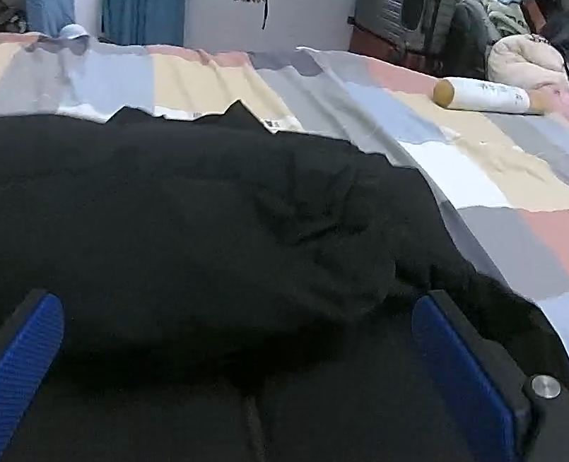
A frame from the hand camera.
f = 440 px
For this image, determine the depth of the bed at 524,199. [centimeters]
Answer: 64.2 cm.
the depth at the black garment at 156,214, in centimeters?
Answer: 23.5 cm.
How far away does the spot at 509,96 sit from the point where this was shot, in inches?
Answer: 37.1 in.
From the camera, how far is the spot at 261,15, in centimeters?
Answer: 212.9 cm.
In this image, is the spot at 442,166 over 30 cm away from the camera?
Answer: Yes.
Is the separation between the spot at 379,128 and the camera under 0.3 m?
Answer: No.
